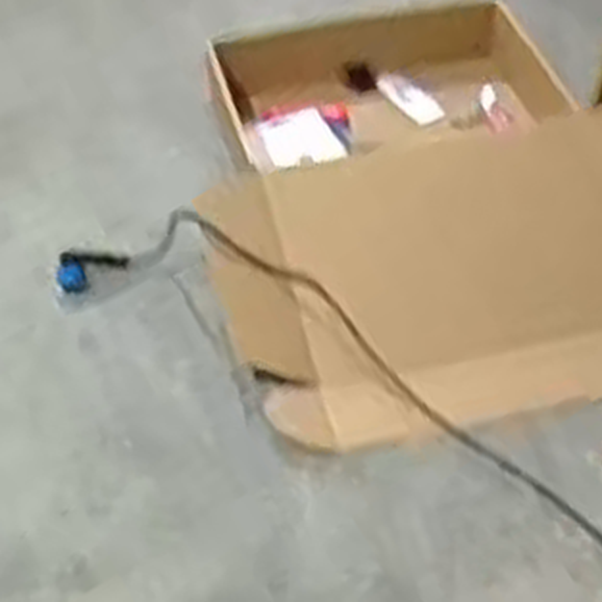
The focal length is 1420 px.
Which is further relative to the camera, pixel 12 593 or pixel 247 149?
pixel 247 149

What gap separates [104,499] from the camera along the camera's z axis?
124.4 centimetres

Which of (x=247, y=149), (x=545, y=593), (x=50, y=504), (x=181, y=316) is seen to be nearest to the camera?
(x=545, y=593)

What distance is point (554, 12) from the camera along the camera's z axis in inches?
92.32

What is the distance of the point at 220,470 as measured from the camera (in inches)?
49.44

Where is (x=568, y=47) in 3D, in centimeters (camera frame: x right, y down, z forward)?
(44.0, -41.7, 230.6)

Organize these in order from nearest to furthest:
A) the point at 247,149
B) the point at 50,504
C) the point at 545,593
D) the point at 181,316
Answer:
the point at 545,593
the point at 50,504
the point at 181,316
the point at 247,149

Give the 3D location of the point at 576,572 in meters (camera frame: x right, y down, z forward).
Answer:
(0.220, 0.216, 1.144)

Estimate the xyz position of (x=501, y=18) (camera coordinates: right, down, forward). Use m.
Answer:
(0.241, -0.340, 1.686)

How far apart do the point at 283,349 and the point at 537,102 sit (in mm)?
542

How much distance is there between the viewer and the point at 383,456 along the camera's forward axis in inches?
48.83

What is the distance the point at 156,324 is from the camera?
138.8cm

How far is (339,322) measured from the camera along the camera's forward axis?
135.2 centimetres

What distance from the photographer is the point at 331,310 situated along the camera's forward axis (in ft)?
4.46

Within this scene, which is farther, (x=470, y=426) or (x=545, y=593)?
(x=470, y=426)

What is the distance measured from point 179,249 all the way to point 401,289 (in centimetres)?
23.8

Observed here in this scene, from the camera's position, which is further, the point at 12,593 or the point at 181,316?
the point at 181,316

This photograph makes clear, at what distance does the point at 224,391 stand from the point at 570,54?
1.21 m

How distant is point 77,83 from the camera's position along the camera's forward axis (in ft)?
5.95

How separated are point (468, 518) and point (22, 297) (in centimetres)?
52.4

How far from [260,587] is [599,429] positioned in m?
0.34

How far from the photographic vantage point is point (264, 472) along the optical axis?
1247 millimetres

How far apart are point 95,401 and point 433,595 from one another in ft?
1.24
